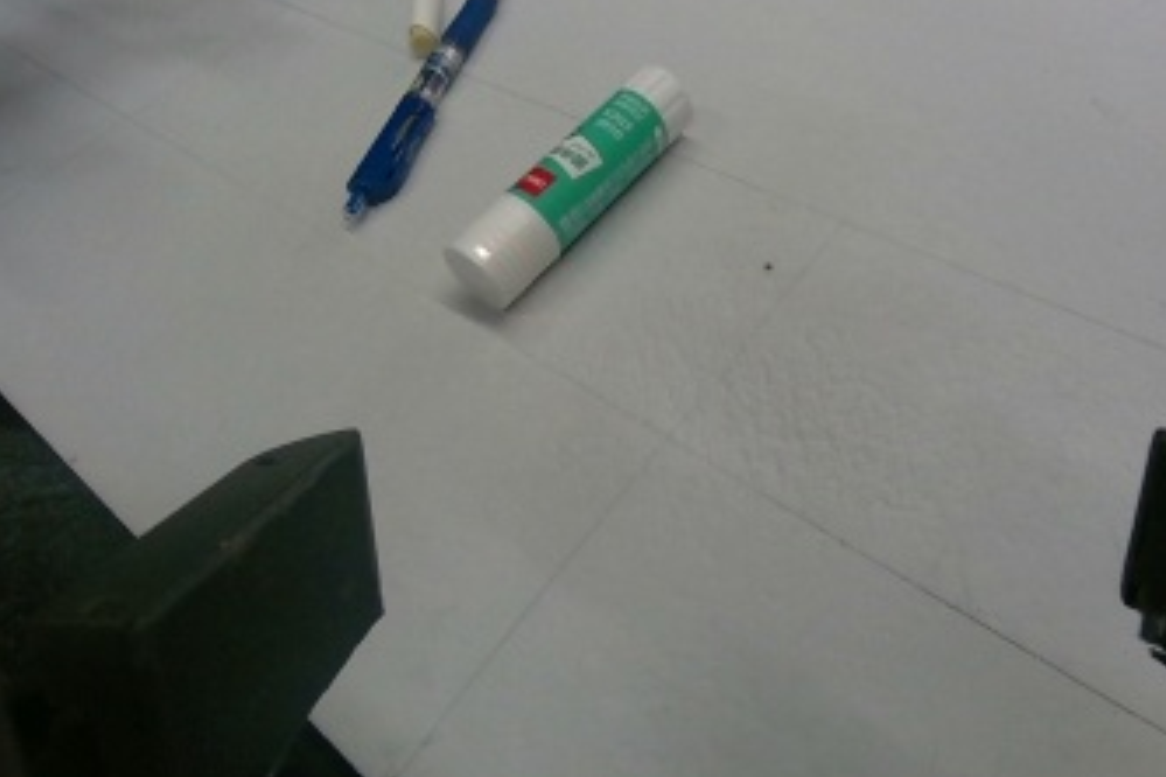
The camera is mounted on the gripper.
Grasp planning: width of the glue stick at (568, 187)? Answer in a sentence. The span of the glue stick at (568, 187) from edge to edge is 2.4 cm.
